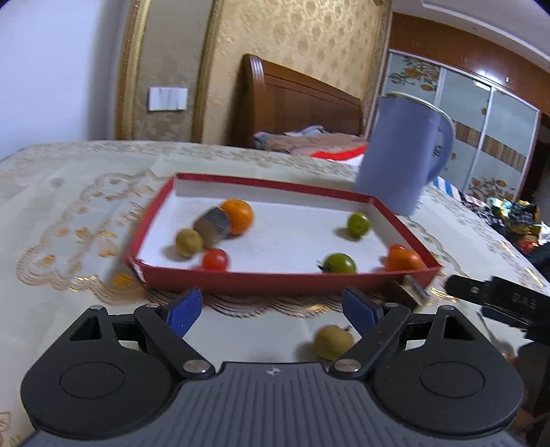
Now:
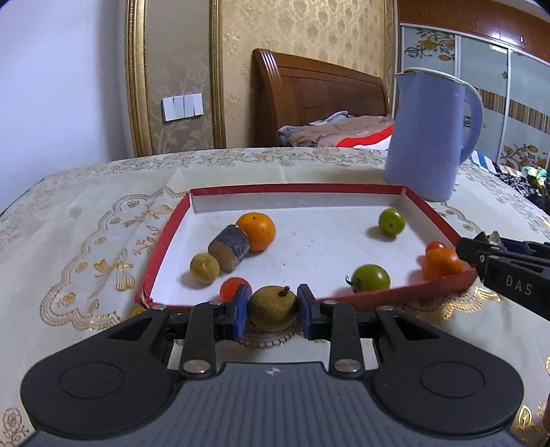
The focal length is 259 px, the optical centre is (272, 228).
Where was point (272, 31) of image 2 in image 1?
[265, 39]
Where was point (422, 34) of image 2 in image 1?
[408, 62]
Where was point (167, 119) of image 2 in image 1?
[151, 108]
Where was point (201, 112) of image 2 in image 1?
[184, 107]
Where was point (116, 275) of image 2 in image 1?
[98, 242]
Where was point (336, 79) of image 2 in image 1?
[317, 94]
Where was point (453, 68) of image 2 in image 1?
[434, 99]
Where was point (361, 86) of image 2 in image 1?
[340, 105]
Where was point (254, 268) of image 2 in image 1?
[233, 249]
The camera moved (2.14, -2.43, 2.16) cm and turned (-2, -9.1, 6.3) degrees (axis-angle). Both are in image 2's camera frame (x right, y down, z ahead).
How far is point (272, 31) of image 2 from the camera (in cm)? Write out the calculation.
In image 1: (265, 39)
Lens distortion: too large to triangulate
Estimated depth ≈ 105.4 cm
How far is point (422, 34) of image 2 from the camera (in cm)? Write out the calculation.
In image 1: (408, 62)
Lens distortion: too large to triangulate
Estimated depth ≈ 221.7 cm
